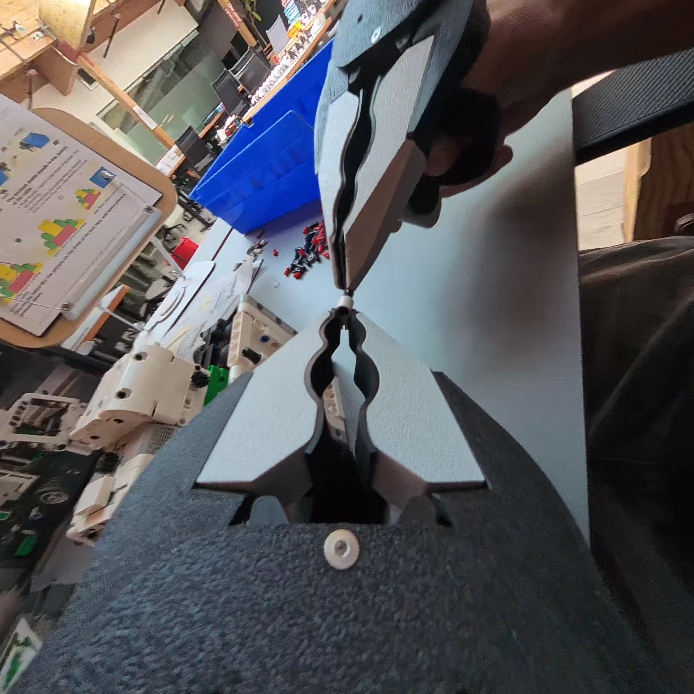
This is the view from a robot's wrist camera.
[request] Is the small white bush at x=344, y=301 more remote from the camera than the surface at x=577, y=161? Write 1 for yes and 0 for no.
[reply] 0
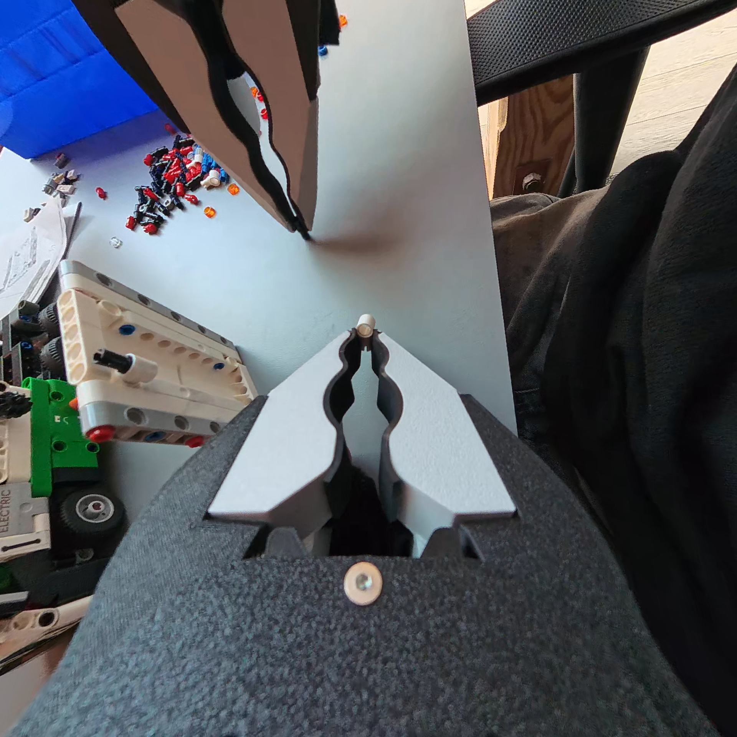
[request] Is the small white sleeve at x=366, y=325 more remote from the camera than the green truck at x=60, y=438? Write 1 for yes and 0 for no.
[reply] 0
